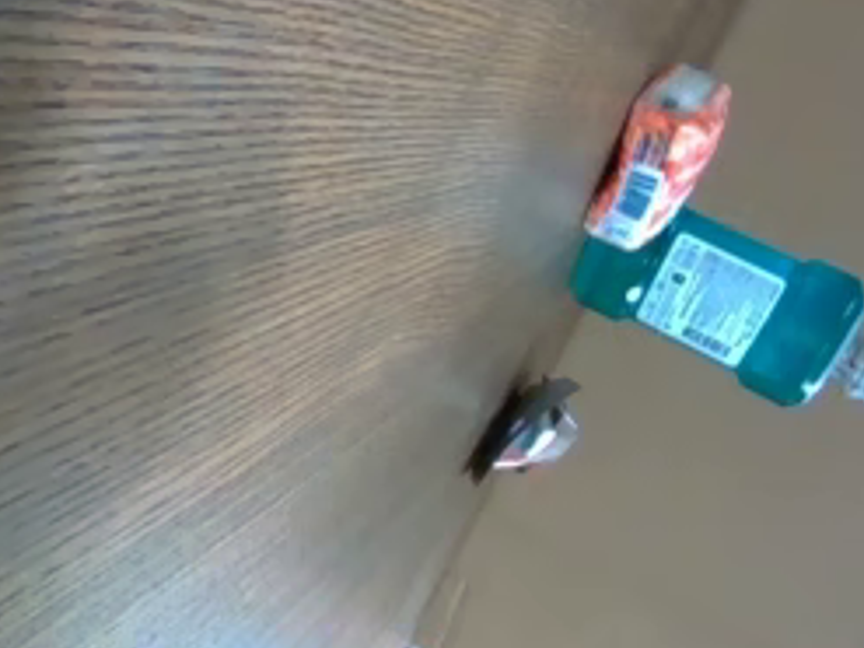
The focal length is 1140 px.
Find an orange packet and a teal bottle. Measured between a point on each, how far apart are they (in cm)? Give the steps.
Orange packet: at (666, 145), depth: about 46.1 cm
Teal bottle: at (722, 302), depth: about 54.7 cm
Difference in the image plane: about 8.5 cm
Depth difference = 54.7 - 46.1 = 8.6 cm
Distance = sqrt(difference in the image plane^2 + depth difference^2) = sqrt(8.5^2 + 8.6^2) = 12.1 cm
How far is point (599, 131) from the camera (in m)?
0.42
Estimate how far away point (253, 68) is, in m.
0.14
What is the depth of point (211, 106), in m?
0.13
